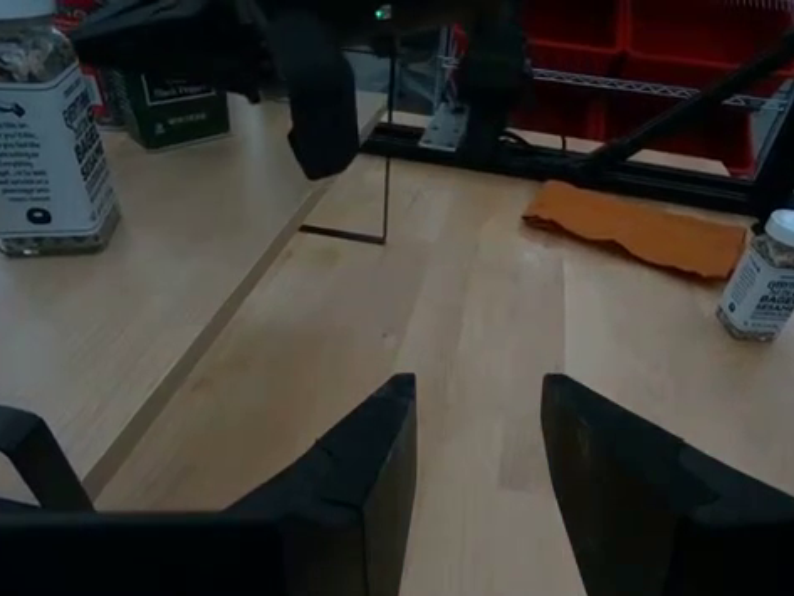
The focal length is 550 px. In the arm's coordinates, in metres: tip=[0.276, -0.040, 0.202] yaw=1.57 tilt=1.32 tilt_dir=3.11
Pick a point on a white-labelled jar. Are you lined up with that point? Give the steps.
White-labelled jar: pixel (9, 135)
Spot straight below the gripper: below the picture
Gap right in the picture ≈ -0.166 m
Gap up in the picture ≈ 0.117 m
Picture right, in the arm's axes = (cos(yaw), sin(yaw)) = (cos(1.57), sin(1.57)) = (0.001, 1.000)
Picture up, in the arm's axes = (-sin(yaw), cos(yaw)) = (-1.000, 0.001)
Move = gap right · picture right + gap up · picture up = -0.166 · (0.001, 1.000) + 0.117 · (-1.000, 0.001) = (-0.117, -0.166) m
Target = tip + move = (0.276, -0.040) + (-0.117, -0.166) = (0.159, -0.206) m
Length of the move = √((-0.117)² + (-0.166)²) = 0.203 m
Lined up (within 0.02 m)? 0.203 ≥ 0.02, so no
